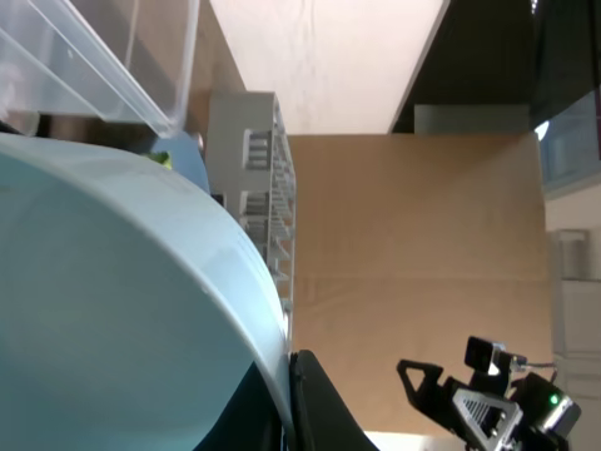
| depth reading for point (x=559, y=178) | 210.9 cm. |
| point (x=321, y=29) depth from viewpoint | 68.3 cm. |
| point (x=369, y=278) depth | 112.8 cm. |
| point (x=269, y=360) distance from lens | 7.0 cm. |
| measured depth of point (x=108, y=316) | 12.4 cm. |
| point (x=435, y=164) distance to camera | 115.2 cm. |
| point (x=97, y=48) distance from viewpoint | 13.9 cm. |
